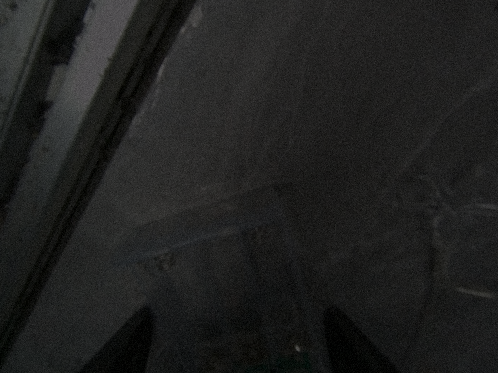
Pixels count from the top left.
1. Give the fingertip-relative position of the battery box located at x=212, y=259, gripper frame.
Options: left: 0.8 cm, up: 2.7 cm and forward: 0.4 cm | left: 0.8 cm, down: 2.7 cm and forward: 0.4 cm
left: 0.8 cm, up: 2.7 cm and forward: 0.4 cm
